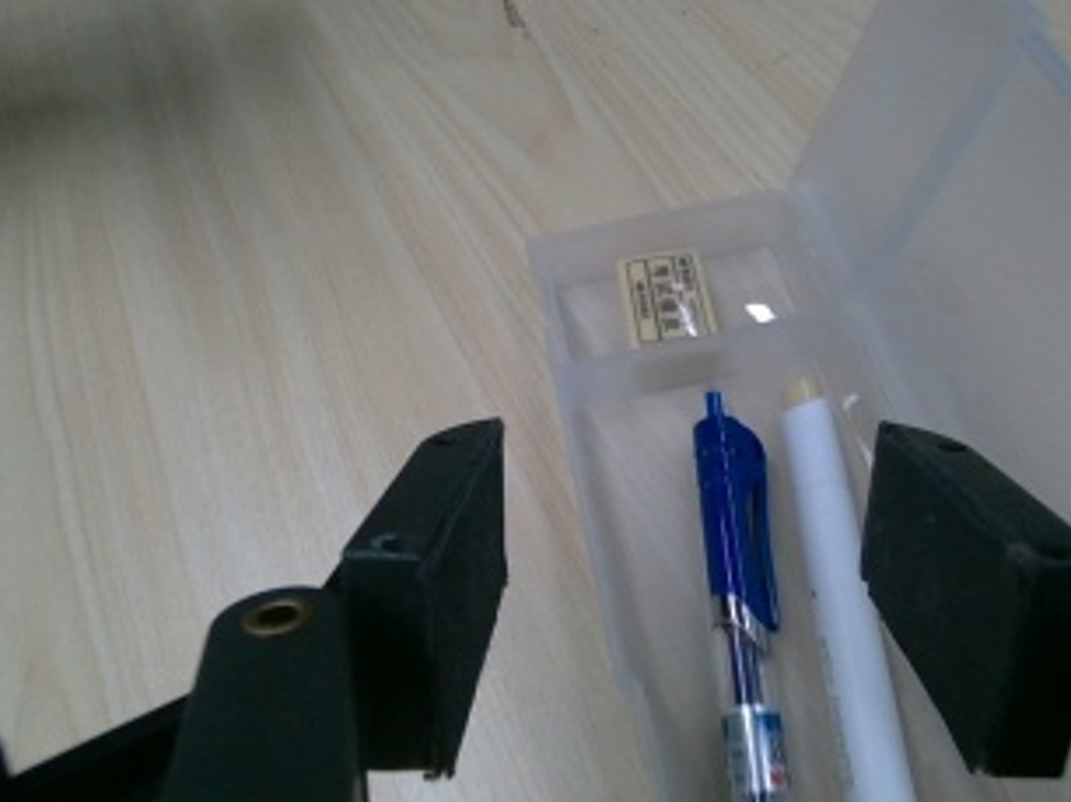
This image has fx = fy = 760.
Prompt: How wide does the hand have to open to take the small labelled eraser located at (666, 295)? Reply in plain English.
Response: Somewhere near 2.1 cm.

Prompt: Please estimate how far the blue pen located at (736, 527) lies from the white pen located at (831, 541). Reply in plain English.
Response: ~2.0 cm

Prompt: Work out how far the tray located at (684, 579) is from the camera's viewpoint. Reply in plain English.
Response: Approximately 17.3 cm.

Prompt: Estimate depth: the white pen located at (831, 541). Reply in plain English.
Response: About 16.2 cm.

